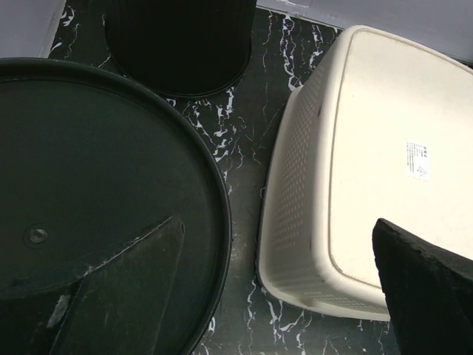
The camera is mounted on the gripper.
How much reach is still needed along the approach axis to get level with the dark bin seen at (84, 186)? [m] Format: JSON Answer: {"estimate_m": 0.047}
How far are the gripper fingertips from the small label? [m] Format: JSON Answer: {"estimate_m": 0.241}
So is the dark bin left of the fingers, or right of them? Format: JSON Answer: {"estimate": "left"}
